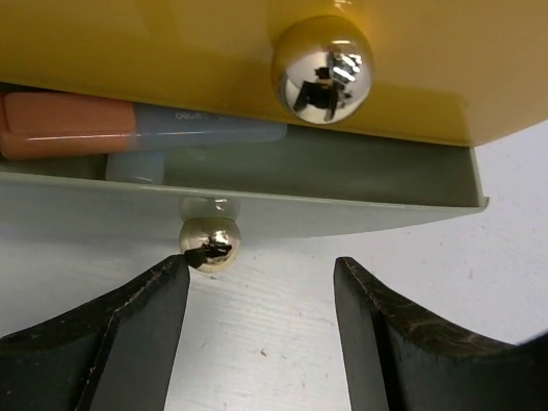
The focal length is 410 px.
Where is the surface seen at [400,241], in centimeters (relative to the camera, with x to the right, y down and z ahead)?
(8.4, 2.4, 27.0)

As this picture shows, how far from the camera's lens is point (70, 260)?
18.2cm

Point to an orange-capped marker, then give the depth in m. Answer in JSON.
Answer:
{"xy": [137, 126], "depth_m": 0.126}

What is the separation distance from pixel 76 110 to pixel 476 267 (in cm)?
28.1

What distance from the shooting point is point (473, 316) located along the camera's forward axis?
0.929 ft

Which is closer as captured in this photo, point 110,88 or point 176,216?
point 110,88

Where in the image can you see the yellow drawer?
(106, 19)

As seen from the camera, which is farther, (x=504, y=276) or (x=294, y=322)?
(x=504, y=276)

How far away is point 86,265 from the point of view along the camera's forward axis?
18.4cm

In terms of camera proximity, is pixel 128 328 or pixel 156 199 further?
pixel 156 199

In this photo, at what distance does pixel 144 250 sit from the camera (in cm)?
19.7

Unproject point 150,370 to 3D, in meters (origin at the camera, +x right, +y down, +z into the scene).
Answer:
(-0.033, 0.044, 0.107)

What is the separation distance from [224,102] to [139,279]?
0.186 feet

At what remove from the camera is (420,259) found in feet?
0.899

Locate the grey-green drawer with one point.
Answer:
(313, 216)

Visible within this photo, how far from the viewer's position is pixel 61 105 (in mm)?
118

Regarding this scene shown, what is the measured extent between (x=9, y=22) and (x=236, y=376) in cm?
17.4

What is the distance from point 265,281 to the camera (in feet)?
0.725

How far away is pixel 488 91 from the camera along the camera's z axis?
12.4 cm
